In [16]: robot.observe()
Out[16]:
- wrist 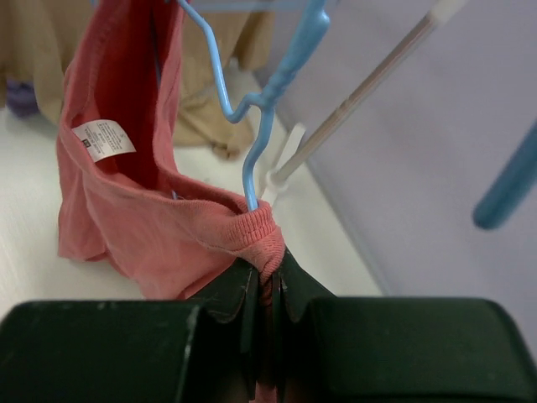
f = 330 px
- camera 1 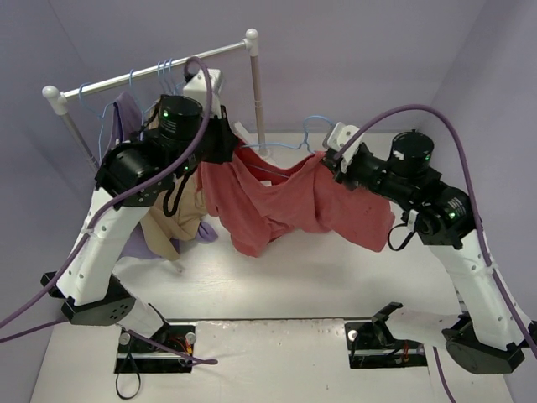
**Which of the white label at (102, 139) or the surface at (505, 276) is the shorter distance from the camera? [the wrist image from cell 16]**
Closer: the white label at (102, 139)

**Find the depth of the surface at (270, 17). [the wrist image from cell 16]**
It's about 64.0 cm away.

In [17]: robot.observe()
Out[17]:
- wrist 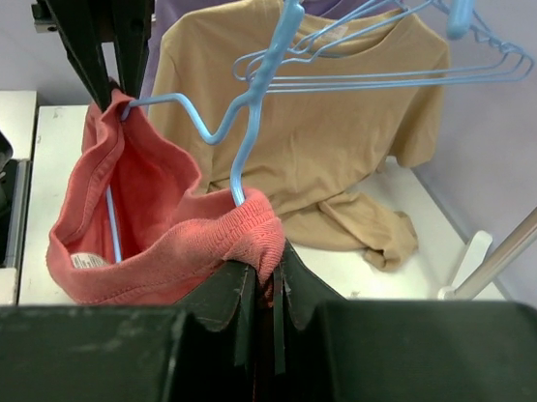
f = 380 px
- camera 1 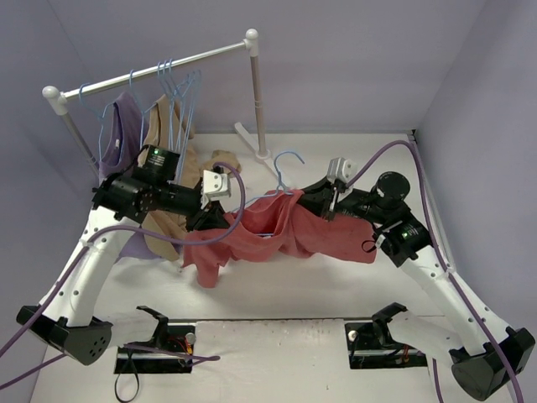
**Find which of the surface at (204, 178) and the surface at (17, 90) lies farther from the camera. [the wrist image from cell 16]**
The more distant is the surface at (204, 178).

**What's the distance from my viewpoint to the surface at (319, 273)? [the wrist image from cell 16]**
Estimated at 69.1 cm.

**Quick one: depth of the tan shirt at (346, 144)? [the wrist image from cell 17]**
Looks like 62.8 cm.

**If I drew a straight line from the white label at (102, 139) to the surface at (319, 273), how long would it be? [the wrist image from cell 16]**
My estimate is 57.2 cm.

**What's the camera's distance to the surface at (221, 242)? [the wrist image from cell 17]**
Around 11.3 cm.

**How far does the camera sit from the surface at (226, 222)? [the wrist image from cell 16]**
Its depth is about 11.1 cm.

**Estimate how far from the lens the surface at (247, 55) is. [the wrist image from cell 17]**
Approximately 45.7 cm.

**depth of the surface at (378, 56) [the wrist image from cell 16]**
The camera is 61.6 cm from the surface at (378, 56).

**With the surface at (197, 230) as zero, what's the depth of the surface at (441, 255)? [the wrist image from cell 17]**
The surface at (441, 255) sits 53.7 cm further back.

